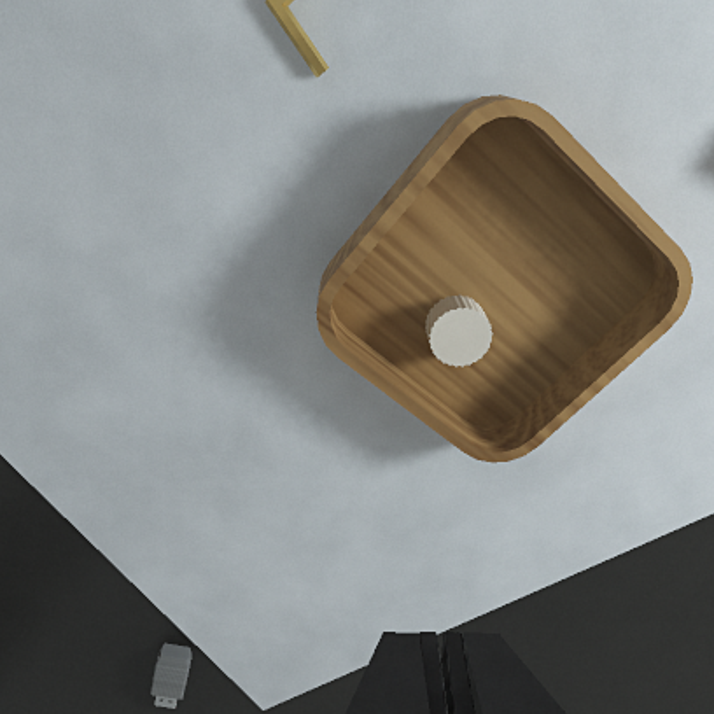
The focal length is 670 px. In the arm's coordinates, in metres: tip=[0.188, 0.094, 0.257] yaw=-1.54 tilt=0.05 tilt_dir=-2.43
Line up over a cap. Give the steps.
Cap: at (457, 331)
Going straight down, the gripper lands at: (377, 257)
Error right in the picture ≈ 0.031 m
Error up in the picture ≈ -0.025 m
Picture right, in the arm's axes = (cos(yaw), sin(yaw)) = (cos(-1.54), sin(-1.54)) = (0.031, -1.000)
Picture up, in the arm's axes = (-sin(yaw), cos(yaw)) = (1.000, 0.031)
Move = error right × picture right + error up × picture up = 0.031 × (0.031, -1.000) + (-0.025) × (1.000, 0.031) = (-0.024, -0.032) m
Target = tip + move = (0.188, 0.094) + (-0.024, -0.032) = (0.164, 0.062) m
Length of the move = √((-0.024)² + (-0.032)²) = 0.040 m
Lined up before moving (within 0.02 m)? 0.040 ≥ 0.02, so no
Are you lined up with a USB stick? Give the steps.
USB stick: at (170, 674)
Going straight down, the gripper lands at: (377, 257)
Error right in the picture ≈ -0.111 m
Error up in the picture ≈ -0.229 m
Picture right, in the arm's axes = (cos(yaw), sin(yaw)) = (cos(-1.54), sin(-1.54)) = (0.031, -1.000)
Picture up, in the arm's axes = (-sin(yaw), cos(yaw)) = (1.000, 0.031)
Move = error right × picture right + error up × picture up = -0.111 × (0.031, -1.000) + (-0.229) × (1.000, 0.031) = (-0.232, 0.104) m
Target = tip + move = (0.188, 0.094) + (-0.232, 0.104) = (-0.044, 0.198) m
Length of the move = √((-0.232)² + 0.104²) = 0.254 m
Lined up (within 0.02 m)? 0.254 ≥ 0.02, so no
